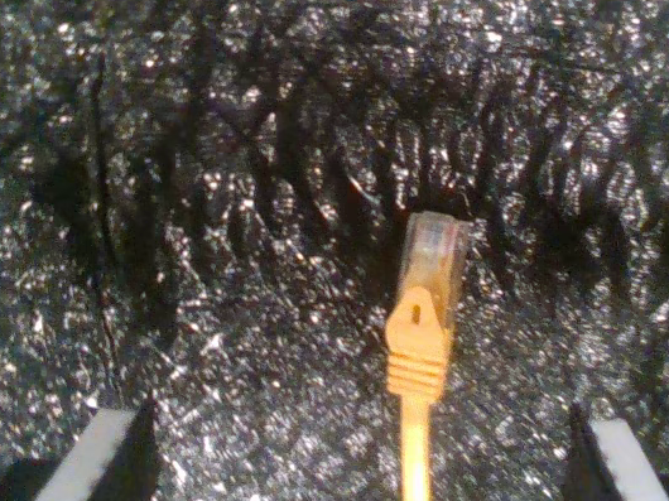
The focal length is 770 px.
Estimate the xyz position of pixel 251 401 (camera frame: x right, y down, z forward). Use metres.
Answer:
(-0.018, 0.033, 0.170)

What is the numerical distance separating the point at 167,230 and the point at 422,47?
60 mm

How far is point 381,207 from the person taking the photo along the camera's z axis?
15.4 cm

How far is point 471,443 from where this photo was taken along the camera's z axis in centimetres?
18.1

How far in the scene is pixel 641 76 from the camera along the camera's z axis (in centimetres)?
14.8

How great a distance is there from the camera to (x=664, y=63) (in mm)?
147

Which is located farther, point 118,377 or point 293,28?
point 118,377

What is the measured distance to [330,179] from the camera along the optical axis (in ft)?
0.496

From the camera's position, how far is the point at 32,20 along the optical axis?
0.135 m

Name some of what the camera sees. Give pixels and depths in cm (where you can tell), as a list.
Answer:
- black foam mat [206, 256]: 15.5 cm
- cable [415, 472]

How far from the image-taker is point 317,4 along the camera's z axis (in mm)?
138

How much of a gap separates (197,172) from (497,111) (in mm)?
59

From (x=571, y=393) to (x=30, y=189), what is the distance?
0.124 meters

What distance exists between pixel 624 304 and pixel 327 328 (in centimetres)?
6.6

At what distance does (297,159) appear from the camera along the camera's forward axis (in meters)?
0.149

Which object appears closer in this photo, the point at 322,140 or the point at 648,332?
the point at 322,140

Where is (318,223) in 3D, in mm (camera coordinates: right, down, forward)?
(-3, -5, 155)
